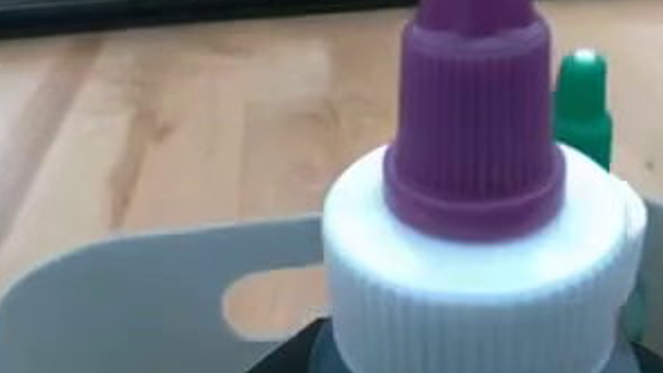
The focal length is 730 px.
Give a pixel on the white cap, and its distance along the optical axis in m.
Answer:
(478, 342), 0.061 m

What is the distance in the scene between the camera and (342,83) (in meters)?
0.400

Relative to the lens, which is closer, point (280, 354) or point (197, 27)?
point (280, 354)

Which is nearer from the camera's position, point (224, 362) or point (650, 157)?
point (224, 362)

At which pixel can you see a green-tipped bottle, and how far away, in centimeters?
(581, 108), 10.5 centimeters

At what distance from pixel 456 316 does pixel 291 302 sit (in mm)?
196

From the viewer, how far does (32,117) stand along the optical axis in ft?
1.283

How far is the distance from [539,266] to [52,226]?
0.277 meters

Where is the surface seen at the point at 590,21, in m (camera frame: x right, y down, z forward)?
(0.164, -0.104, 0.451)

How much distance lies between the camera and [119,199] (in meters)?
0.317

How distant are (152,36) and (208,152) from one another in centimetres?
16.4

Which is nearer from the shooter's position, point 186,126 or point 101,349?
point 101,349

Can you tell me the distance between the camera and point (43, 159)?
1.157 feet

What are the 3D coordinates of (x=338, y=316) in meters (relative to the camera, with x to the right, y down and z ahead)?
(0.001, 0.013, 0.070)

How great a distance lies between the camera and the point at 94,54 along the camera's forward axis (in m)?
0.458

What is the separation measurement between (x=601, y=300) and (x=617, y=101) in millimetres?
326

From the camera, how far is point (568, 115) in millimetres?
106

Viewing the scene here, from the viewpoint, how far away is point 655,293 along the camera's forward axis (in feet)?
0.460

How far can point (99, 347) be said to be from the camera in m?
0.148
